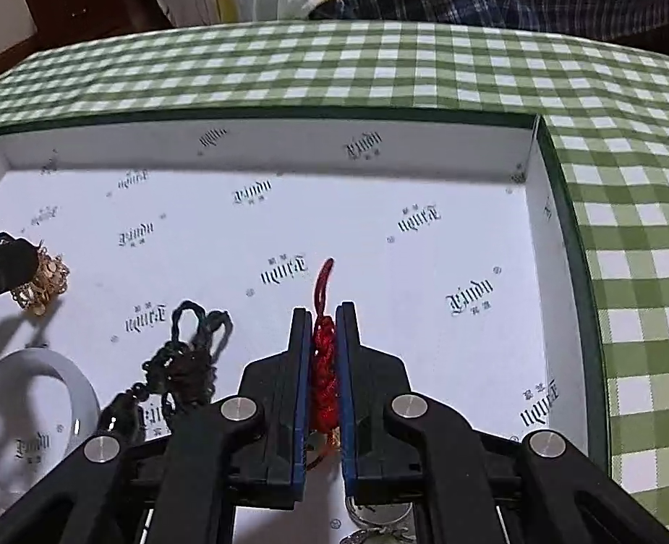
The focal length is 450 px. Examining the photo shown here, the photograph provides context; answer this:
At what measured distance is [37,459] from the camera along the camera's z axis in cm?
13.3

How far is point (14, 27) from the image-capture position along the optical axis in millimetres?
1638

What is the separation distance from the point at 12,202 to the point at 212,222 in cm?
15.2

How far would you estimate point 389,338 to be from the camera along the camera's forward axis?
15.4cm

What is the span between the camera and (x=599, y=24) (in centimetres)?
58.9

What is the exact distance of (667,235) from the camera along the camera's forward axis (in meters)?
0.164

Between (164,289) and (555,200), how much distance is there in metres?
0.158

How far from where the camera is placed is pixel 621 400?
0.129 m

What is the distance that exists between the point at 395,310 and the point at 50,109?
0.369 metres

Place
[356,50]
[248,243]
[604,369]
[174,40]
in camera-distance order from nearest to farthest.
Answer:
[604,369] → [248,243] → [356,50] → [174,40]

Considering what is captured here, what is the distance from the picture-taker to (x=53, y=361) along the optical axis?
0.150m

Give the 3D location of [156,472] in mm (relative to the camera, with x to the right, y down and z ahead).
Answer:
(-31, 36, 68)

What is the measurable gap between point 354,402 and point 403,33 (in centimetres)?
33.4

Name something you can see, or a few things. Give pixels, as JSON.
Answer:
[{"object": "dark braided cord", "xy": [181, 357]}, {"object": "translucent bangle", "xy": [33, 414]}, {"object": "red knotted cord charm", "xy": [326, 364]}]

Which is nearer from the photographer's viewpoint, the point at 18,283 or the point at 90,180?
the point at 18,283

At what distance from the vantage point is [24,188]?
0.231 metres

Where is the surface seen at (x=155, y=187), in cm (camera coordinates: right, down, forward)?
(-9.3, -4.2, 21.4)

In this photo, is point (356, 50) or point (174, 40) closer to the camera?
point (356, 50)
